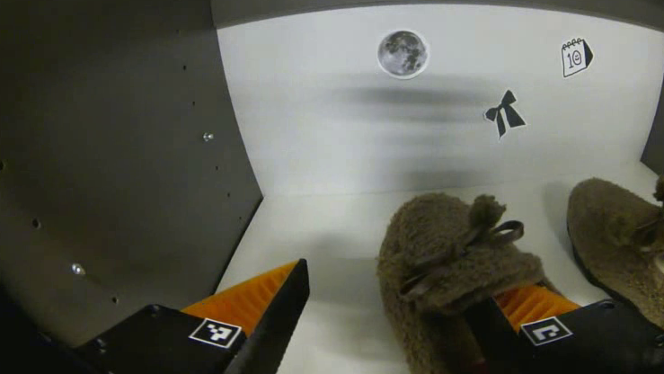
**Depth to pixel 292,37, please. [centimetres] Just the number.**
19.6

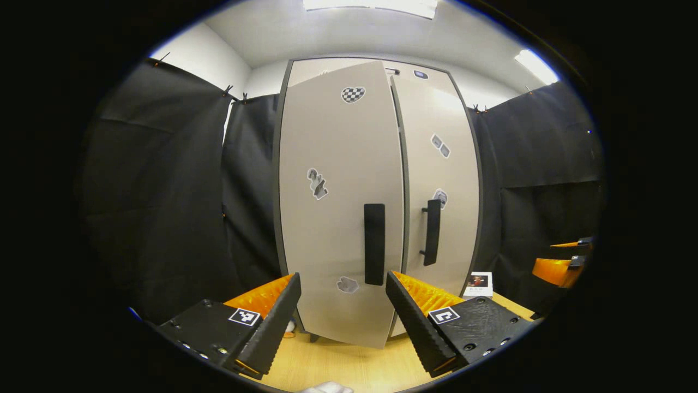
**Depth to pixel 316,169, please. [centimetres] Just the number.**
31.1

